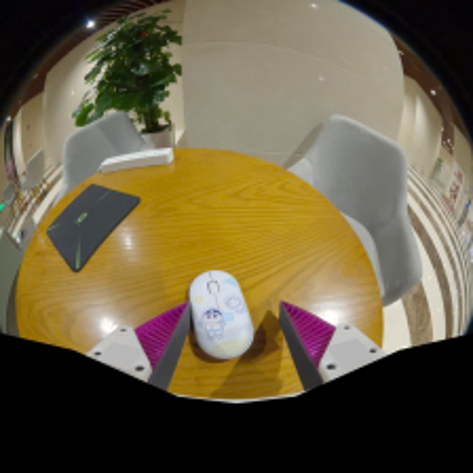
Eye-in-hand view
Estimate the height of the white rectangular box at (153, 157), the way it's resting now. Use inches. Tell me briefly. Its top is 1.1 inches up.
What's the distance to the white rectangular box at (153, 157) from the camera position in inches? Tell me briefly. Roughly 16.2 inches.
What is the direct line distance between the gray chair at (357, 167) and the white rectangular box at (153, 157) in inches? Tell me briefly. Approximately 34.4 inches.
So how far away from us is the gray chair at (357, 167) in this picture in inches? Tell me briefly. Estimated at 28.2 inches.
